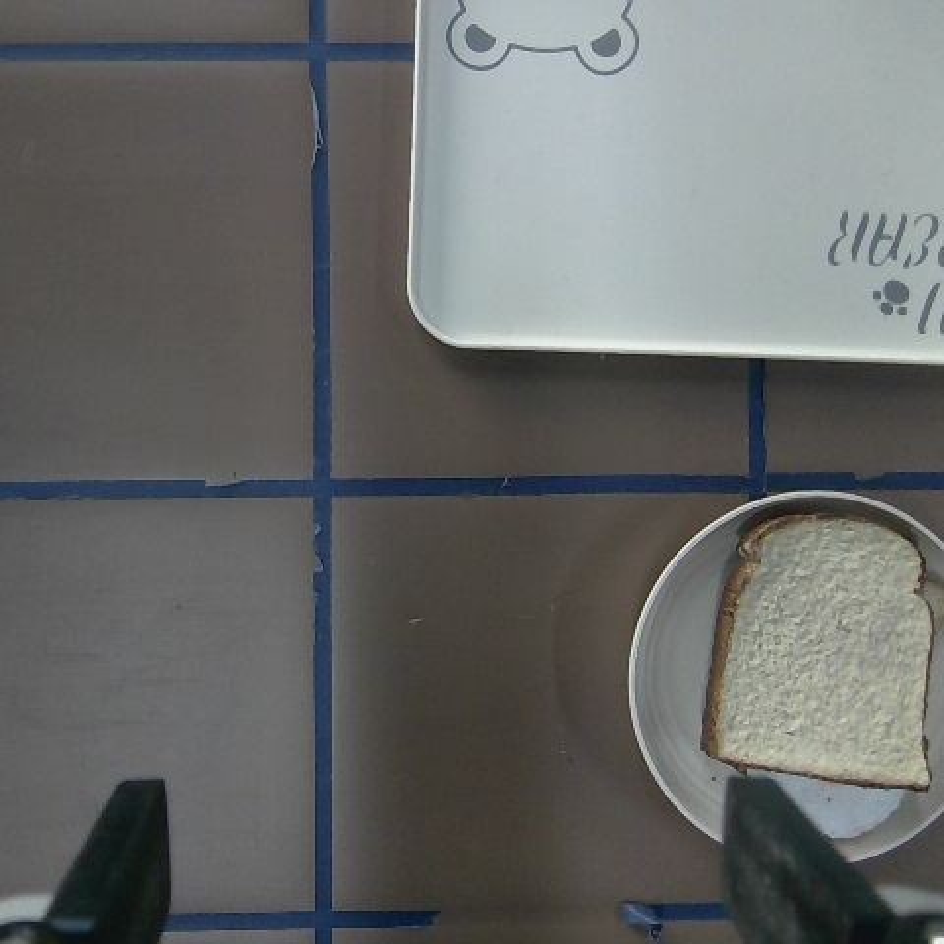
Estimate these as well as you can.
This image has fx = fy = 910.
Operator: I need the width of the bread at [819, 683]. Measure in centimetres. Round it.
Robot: 11 cm
